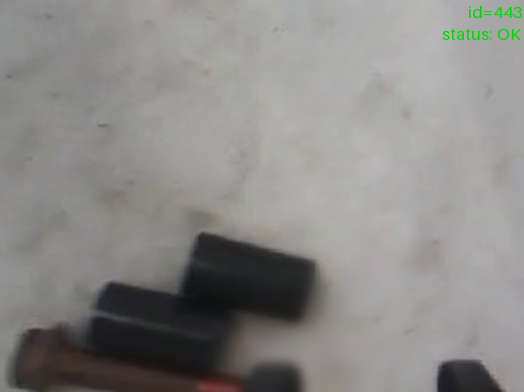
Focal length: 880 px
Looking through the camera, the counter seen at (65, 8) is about 27.8 cm away.
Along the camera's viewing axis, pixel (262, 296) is 24.4 cm out.
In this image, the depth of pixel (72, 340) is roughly 25.8 cm.
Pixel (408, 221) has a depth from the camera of 25.7 cm.
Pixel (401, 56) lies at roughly 26.5 cm from the camera.
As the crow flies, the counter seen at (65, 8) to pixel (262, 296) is 10.9 cm.
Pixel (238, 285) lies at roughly 24.4 cm from the camera.
